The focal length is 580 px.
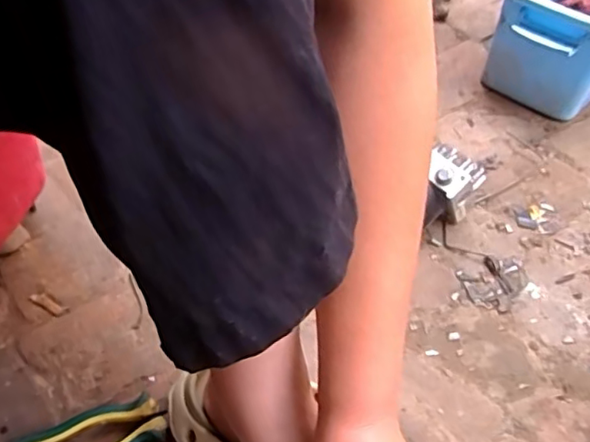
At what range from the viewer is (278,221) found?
0.682 feet

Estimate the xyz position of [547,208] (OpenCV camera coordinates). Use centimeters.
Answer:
(31.5, -1.4, 76.5)

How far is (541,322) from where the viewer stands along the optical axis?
63.7 cm

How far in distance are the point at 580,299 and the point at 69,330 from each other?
0.548 meters

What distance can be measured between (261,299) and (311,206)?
0.044 m

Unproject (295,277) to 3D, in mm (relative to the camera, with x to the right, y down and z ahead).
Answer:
(0, 22, 225)

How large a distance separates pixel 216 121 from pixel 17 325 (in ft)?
1.540

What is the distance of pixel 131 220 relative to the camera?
213mm

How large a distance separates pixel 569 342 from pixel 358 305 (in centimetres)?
41.7

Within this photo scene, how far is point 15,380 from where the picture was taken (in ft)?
1.679

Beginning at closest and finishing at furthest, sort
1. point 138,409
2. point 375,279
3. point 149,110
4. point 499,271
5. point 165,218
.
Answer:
point 149,110 → point 165,218 → point 375,279 → point 138,409 → point 499,271

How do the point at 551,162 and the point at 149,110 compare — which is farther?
the point at 551,162

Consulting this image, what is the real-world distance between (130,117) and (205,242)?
52mm

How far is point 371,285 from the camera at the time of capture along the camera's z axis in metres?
0.294

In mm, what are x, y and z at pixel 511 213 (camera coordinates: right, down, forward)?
(270, -8, 759)

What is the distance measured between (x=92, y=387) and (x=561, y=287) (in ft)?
1.692

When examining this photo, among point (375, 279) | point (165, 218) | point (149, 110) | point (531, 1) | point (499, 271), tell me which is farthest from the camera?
point (531, 1)

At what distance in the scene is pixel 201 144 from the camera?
0.638ft

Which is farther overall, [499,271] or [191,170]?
[499,271]

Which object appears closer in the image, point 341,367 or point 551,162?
point 341,367

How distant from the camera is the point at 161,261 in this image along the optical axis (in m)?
0.220

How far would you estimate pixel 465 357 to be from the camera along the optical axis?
0.597 meters

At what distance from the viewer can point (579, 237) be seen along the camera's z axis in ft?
2.392
